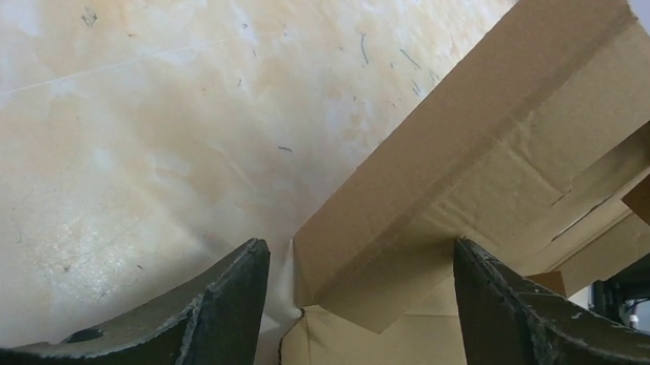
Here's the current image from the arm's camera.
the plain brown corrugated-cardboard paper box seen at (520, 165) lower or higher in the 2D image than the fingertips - higher
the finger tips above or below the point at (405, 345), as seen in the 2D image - above
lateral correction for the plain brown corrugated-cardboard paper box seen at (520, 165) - 49 millimetres to the right
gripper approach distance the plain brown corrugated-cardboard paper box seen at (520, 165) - 13 millimetres
